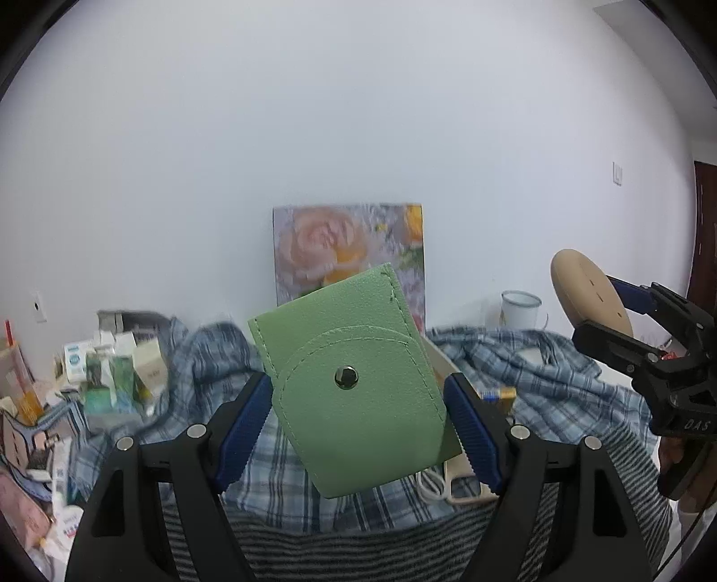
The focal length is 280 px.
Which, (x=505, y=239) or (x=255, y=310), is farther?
(x=505, y=239)

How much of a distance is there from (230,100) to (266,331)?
56.4 centimetres

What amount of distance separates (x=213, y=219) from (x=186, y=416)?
377 millimetres

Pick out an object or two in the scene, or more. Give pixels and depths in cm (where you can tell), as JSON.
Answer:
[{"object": "floral canvas", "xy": [314, 242], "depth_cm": 51.7}, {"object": "crumpled blue plaid shirt", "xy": [532, 378], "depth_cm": 41.3}, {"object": "striped cloth", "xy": [359, 546]}, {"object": "white mug", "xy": [520, 309], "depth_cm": 55.4}, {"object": "green faux-leather pouch", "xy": [359, 340], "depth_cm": 11.0}]

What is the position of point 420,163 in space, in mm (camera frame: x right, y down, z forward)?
(138, -299, 533)

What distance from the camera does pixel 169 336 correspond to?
17.67 inches

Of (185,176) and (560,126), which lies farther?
(560,126)

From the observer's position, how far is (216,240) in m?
0.501

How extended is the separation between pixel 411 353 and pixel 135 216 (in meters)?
0.641

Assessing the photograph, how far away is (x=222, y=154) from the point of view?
448 mm

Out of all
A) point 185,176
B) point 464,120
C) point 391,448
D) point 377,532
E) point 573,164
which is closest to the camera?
point 391,448

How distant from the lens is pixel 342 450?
0.345ft

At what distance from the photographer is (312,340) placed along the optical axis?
0.364 feet

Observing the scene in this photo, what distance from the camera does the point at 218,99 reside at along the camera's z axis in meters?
0.400

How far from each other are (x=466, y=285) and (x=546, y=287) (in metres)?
0.338

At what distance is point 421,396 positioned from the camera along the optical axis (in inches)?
4.20

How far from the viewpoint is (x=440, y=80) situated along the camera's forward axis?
1.535 ft

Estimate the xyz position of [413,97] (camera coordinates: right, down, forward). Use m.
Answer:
(0.124, -0.450, 0.477)
